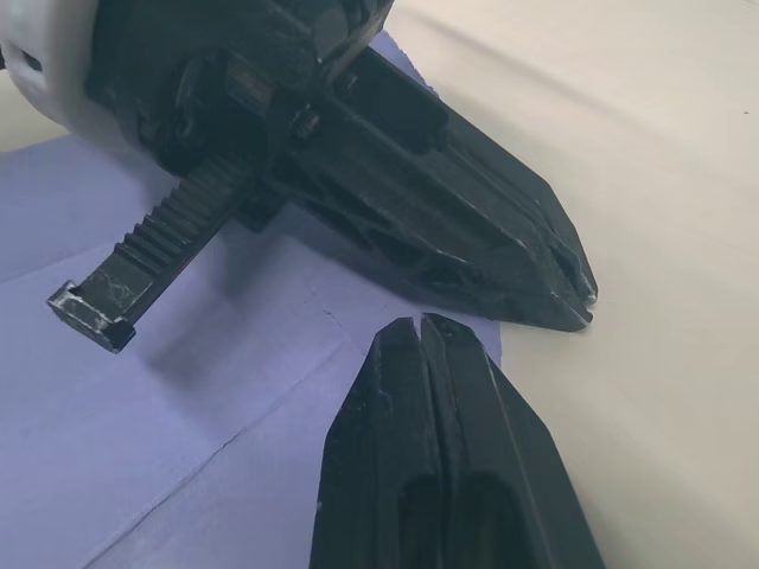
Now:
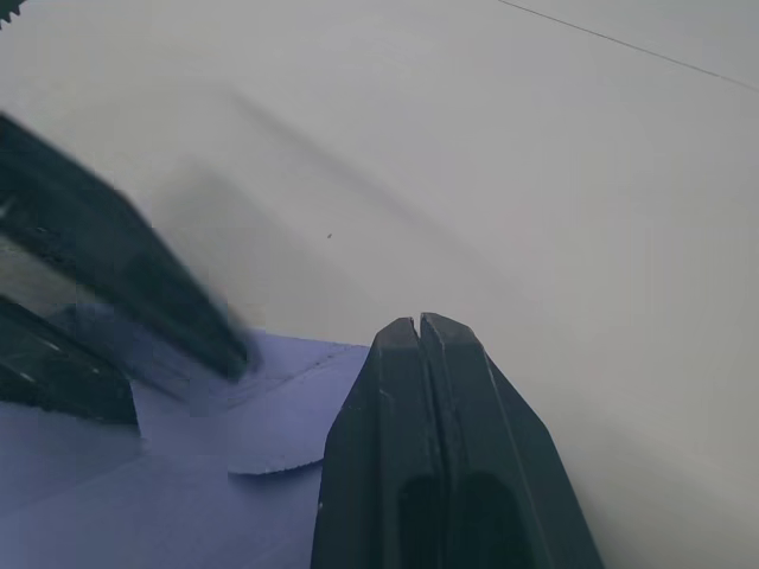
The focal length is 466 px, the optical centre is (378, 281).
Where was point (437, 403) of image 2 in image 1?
on the gripper
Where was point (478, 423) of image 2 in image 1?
on the gripper
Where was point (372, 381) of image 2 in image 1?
on the gripper
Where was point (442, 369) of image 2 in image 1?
on the gripper
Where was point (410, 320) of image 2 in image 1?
on the gripper
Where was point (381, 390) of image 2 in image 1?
on the gripper
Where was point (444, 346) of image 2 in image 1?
on the gripper
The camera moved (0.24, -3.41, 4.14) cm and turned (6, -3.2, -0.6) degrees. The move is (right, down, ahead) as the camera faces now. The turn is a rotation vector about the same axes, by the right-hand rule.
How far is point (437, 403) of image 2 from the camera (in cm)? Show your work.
Match in image 1: it moves with the camera, so can't triangulate
Estimated depth ≈ 6.7 cm
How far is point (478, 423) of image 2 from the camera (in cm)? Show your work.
Match in image 1: it moves with the camera, so can't triangulate
Estimated depth ≈ 6.4 cm
